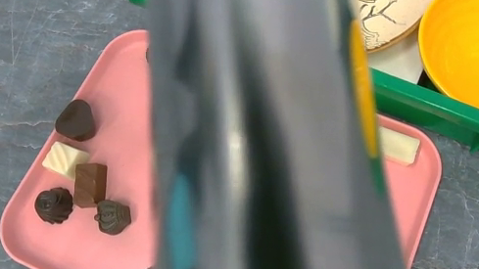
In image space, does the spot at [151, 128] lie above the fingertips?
Yep.
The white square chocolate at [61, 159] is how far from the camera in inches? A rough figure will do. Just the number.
12
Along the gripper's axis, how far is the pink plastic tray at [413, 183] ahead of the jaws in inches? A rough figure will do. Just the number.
4
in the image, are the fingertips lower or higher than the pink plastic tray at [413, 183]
Lower.
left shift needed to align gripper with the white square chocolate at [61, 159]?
Yep.
